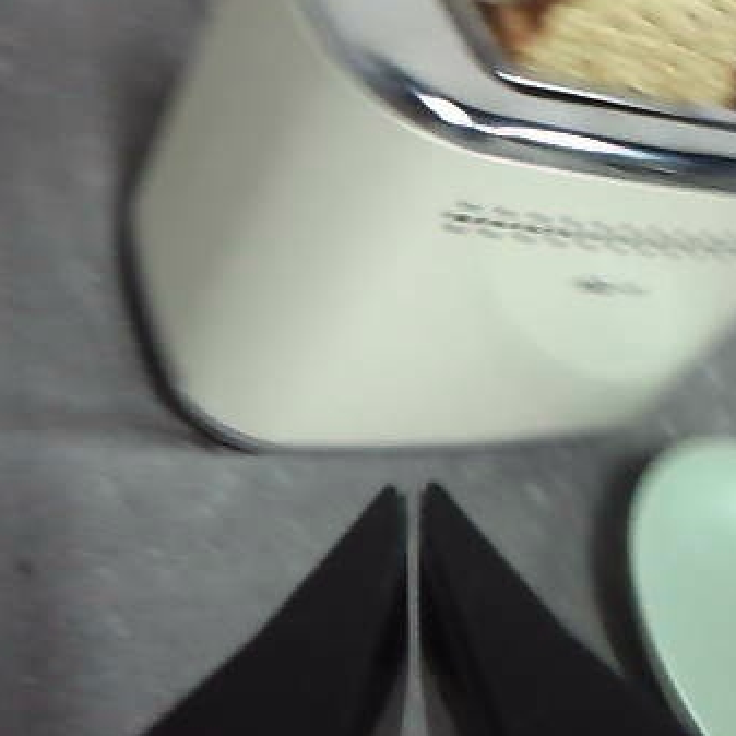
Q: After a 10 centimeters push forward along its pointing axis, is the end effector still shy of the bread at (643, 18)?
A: yes
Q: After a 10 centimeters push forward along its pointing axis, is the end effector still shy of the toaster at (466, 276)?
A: yes
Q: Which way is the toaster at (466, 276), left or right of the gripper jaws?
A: right
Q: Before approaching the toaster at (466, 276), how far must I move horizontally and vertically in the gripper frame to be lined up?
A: right 0.016 meters and down 0.043 meters
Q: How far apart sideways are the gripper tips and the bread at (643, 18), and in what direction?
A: right 0.076 meters
